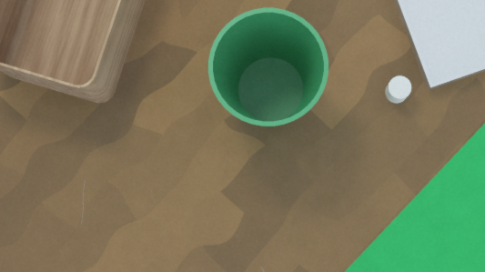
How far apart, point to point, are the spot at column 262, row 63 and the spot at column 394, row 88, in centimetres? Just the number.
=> 9.9
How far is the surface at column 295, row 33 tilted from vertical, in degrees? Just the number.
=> 7
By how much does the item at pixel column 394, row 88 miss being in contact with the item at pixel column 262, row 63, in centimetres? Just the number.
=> 5.4
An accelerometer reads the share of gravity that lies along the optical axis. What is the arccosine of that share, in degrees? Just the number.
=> 7
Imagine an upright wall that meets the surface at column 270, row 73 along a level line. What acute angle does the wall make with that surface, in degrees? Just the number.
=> 90
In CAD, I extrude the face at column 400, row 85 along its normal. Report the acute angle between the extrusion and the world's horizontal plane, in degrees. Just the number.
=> 90
